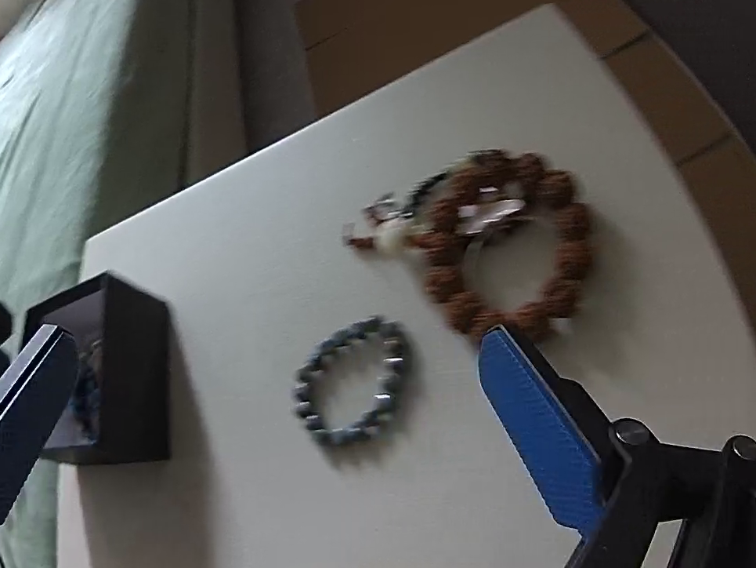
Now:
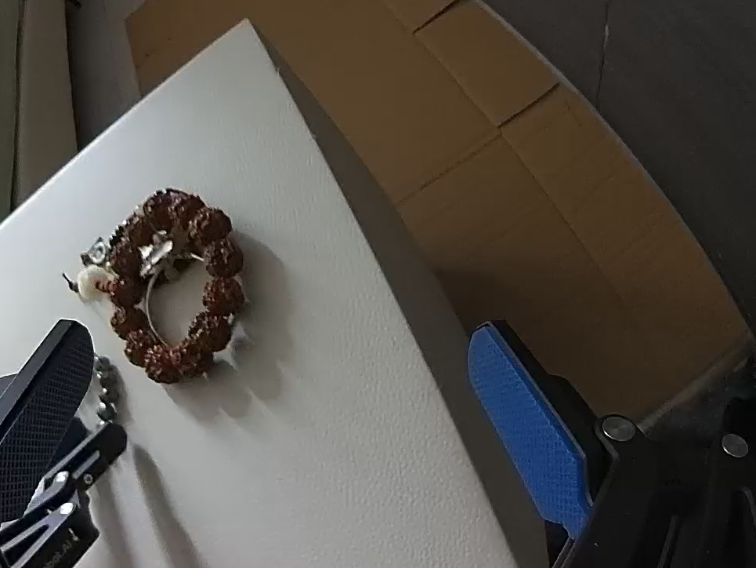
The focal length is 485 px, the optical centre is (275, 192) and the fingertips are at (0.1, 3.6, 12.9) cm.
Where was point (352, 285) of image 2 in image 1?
[691, 263]
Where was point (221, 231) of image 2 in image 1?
[569, 196]
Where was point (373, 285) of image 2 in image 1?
[709, 265]
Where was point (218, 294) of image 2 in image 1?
[576, 258]
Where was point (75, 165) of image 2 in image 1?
[330, 122]
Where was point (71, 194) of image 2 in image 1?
[328, 149]
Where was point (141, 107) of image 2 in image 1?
[417, 74]
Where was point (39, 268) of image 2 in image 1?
[273, 222]
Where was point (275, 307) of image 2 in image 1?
[614, 280]
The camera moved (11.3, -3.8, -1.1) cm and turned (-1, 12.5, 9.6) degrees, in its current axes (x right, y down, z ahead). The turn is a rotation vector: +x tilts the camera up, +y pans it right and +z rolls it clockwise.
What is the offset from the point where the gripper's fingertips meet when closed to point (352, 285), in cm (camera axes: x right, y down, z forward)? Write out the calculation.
Same point in image 1: (691, 263)
Lens distortion: too large to triangulate
Depth: about 19.6 cm
Right of the camera = (x - centre x) * depth / focal length = (352 - 275) * 19.6 / 485 = 3.1 cm
Down from the camera = (y - centre y) * depth / focal length = (285 - 192) * 19.6 / 485 = 3.8 cm
Offset = (right, down, depth) - fingertips = (3.1, 3.8, 19.6) - (0.1, 3.6, 12.9) = (3.0, 0.2, 6.7) cm
Between the fingers? no
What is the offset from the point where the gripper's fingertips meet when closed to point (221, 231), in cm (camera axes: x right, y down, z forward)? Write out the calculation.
Same point in image 1: (569, 196)
Lens distortion: too large to triangulate
Depth: about 22.2 cm
Right of the camera = (x - centre x) * depth / focal length = (221 - 275) * 22.2 / 485 = -2.5 cm
Down from the camera = (y - centre y) * depth / focal length = (231 - 192) * 22.2 / 485 = 1.8 cm
Offset = (right, down, depth) - fingertips = (-2.5, 1.8, 22.2) - (0.1, 3.6, 12.9) = (-2.6, -1.8, 9.3) cm
Between the fingers? no
